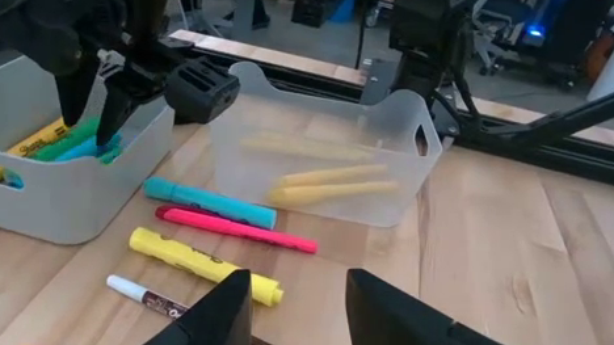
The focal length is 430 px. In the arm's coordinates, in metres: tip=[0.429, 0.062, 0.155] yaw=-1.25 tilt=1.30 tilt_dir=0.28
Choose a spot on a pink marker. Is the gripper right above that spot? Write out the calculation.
Pink marker: at (234, 227)
Spot straight below the gripper: below the image
Error right in the image ≈ -0.016 m
Error up in the image ≈ 0.201 m
Image right, in the arm's axes = (cos(yaw), sin(yaw)) = (cos(-1.25), sin(-1.25)) = (0.315, -0.949)
Image up, in the arm's axes = (-sin(yaw), cos(yaw)) = (0.949, 0.315)
Move = error right × image right + error up × image up = -0.016 × (0.315, -0.949) + 0.201 × (0.949, 0.315) = (0.186, 0.078) m
Goal = tip + move = (0.429, 0.062) + (0.186, 0.078) = (0.615, 0.140) m
Distance to move = √(0.186² + 0.078²) = 0.202 m
Lined up (within 0.02 m)? 0.202 ≥ 0.02, so no
